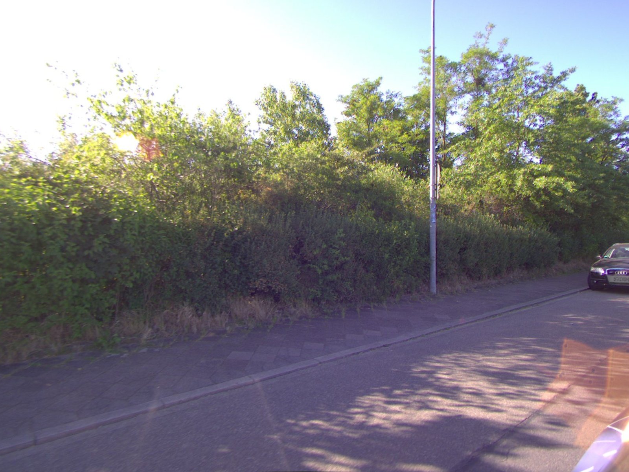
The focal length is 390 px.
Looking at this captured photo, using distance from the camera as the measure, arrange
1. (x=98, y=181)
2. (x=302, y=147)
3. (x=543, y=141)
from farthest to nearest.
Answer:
1. (x=543, y=141)
2. (x=302, y=147)
3. (x=98, y=181)

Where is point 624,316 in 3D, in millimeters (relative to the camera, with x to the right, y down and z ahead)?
(6008, 1489, 7716)

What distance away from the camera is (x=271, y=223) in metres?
7.13

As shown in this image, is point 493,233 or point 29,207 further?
point 493,233

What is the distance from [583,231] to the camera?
19413 mm

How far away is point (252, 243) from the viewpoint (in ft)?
21.8

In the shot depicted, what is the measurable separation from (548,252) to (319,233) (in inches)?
480

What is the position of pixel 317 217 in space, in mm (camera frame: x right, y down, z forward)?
(60, -362, 7935)

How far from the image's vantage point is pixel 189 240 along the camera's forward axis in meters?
6.04

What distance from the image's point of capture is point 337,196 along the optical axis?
9.85 metres

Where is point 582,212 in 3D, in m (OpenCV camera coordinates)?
(12.37, -1.03, 18.24)

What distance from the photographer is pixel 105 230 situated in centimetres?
520

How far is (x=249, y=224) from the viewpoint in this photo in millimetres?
6663

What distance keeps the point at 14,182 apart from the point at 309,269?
190 inches

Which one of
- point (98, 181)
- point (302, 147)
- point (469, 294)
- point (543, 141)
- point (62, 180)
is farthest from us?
point (543, 141)

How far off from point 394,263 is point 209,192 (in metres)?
4.37

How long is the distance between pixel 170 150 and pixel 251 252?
2.23 m

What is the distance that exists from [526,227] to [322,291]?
35.8 ft

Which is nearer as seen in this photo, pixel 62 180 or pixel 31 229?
pixel 31 229

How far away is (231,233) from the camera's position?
257 inches

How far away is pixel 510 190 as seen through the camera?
1544cm

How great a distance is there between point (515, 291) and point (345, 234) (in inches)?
225

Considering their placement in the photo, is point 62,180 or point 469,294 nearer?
point 62,180
